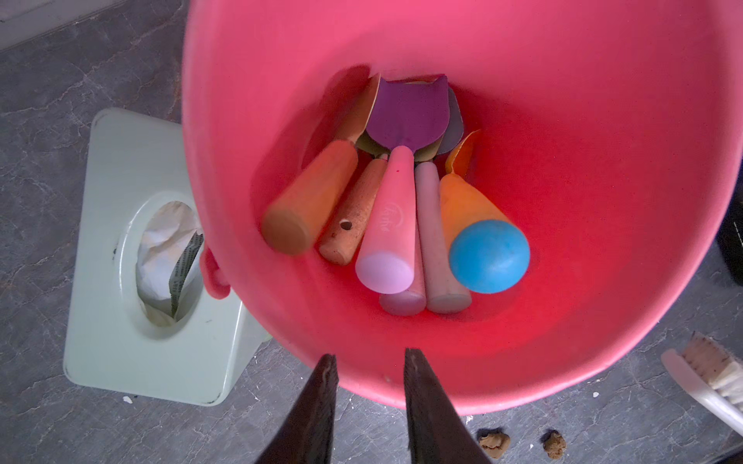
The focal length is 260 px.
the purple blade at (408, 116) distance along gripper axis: 5 in
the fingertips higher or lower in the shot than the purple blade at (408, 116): lower
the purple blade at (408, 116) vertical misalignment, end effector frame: 3 in up
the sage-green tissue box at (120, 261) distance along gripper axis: 3 in
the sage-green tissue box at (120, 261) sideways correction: 6 in to the left
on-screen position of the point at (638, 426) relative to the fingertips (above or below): below
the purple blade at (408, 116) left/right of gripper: right
